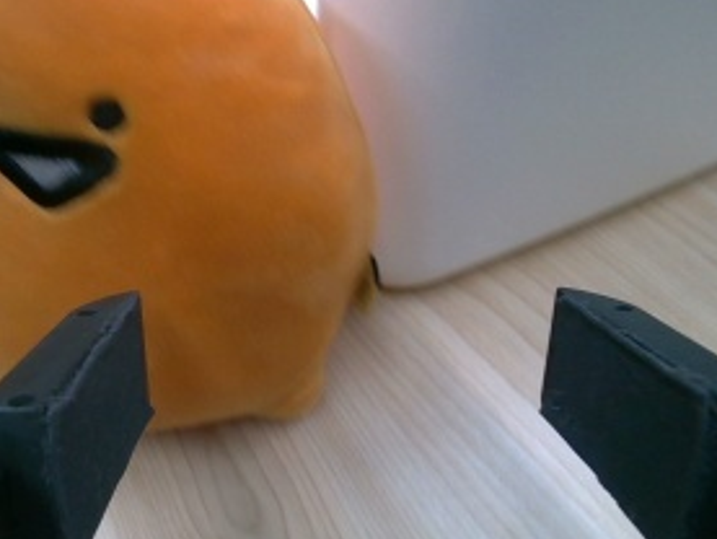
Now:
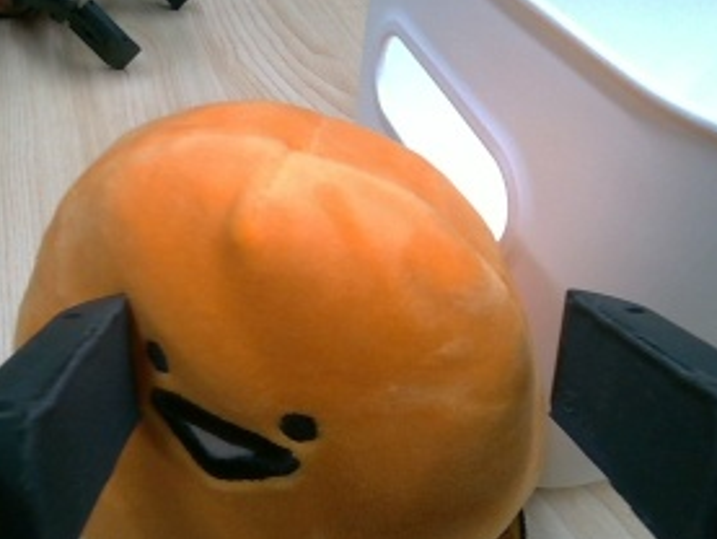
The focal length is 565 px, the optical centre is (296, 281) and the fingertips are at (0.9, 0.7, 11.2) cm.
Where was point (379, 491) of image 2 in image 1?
[199, 177]
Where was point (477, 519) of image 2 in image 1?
[307, 216]
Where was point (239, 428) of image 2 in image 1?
[56, 140]
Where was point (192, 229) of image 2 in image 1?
out of view
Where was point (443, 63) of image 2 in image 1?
out of view
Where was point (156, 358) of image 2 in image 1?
out of view
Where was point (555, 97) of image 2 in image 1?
out of view
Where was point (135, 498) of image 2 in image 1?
out of view
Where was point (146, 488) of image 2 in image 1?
out of view
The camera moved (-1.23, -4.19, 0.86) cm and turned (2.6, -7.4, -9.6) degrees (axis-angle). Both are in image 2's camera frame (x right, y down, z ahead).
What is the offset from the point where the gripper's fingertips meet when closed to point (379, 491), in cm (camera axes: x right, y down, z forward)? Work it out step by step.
Match in image 1: (199, 177)
Lens distortion: small
With the camera's turn undone = (199, 177) rotated by (-2.6, 7.4, 9.6) degrees = (289, 196)
Shift in y = 196 − 491 = -295 px
Pixels from centre = 196 − 281 = -85 px
Depth = (focal length × move down − pixels from centre × move ahead) / shift = (565 × (-4.19) − (-85) × 0.86) / (-295) = (-2367.35 − (-73.1)) / (-295) = -2294.25 / (-295) = 7.8 cm
Right of the camera = (x − centre x) × depth / focal length = (379 − 296) × 7.8 / 565 = 1.1 cm
Down from the camera = (y − centre y) × depth / focal length = (491 − 281) × 7.8 / 565 = 2.9 cm
Offset = (right, down, depth) − fingertips = (1.1, 2.9, 7.8) − (0.9, 0.7, 11.2) = (0.2, 2.2, -3.4) cm
Between the fingers? maybe
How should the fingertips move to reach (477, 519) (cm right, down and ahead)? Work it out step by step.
Match in image 1: (307, 216)
Lens distortion: small
With the camera's turn undone = (307, 216) rotated by (-2.6, 7.4, 9.6) degrees = (389, 250)
Shift in y = 250 − 519 = -269 px
Pixels from centre = 250 − 281 = -31 px
Depth = (focal length × move down − pixels from centre × move ahead) / shift = (565 × (-4.19) − (-31) × 0.86) / (-269) = (-2367.35 − (-26.66)) / (-269) = -2340.69 / (-269) = 8.7 cm
Right of the camera = (x − centre x) × depth / focal length = (477 − 296) × 8.7 / 565 = 2.8 cm
Down from the camera = (y − centre y) × depth / focal length = (519 − 281) × 8.7 / 565 = 3.7 cm
Offset = (right, down, depth) − fingertips = (2.8, 3.7, 8.7) − (0.9, 0.7, 11.2) = (1.9, 3.0, -2.5) cm
Between the fingers? no
